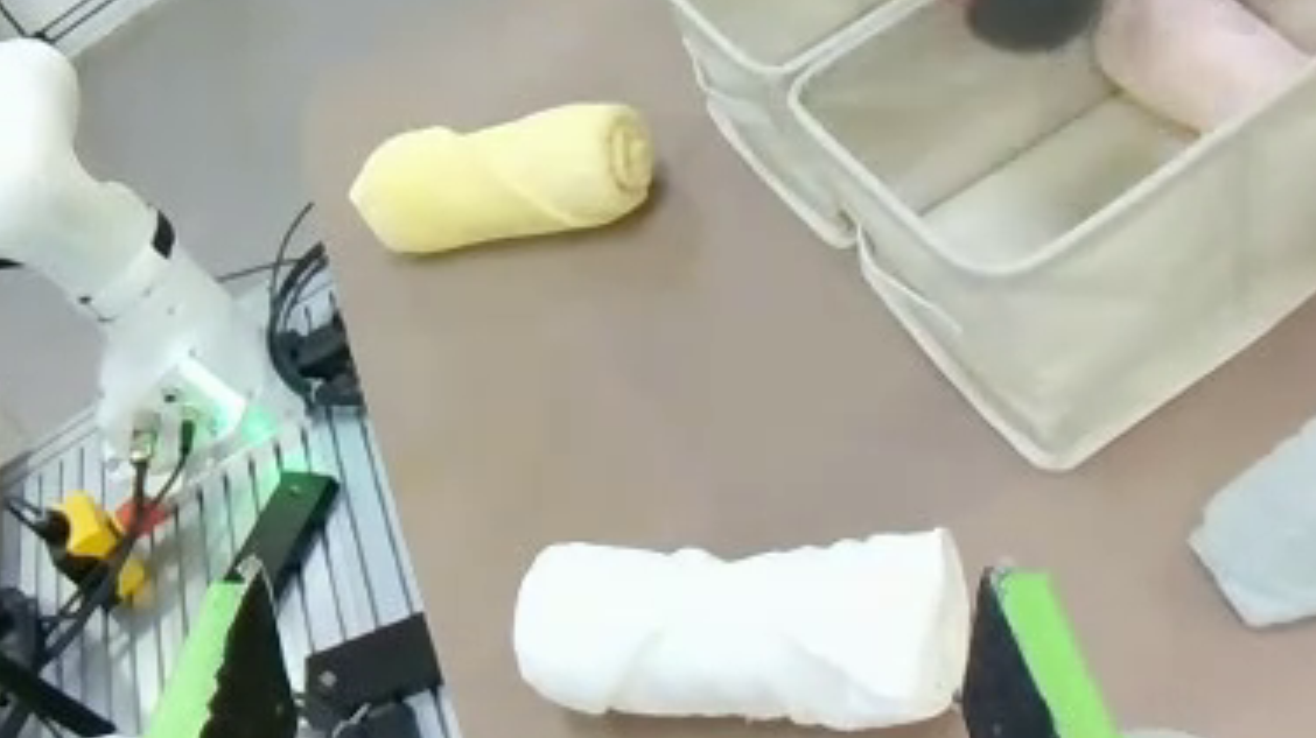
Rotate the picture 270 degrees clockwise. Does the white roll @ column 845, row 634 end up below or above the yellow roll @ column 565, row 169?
above
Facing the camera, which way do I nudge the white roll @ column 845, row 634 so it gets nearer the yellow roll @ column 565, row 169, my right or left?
right
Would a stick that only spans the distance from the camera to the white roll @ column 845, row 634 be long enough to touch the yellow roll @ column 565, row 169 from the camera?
no
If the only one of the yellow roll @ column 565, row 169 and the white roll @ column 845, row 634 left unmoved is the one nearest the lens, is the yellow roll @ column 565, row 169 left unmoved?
no
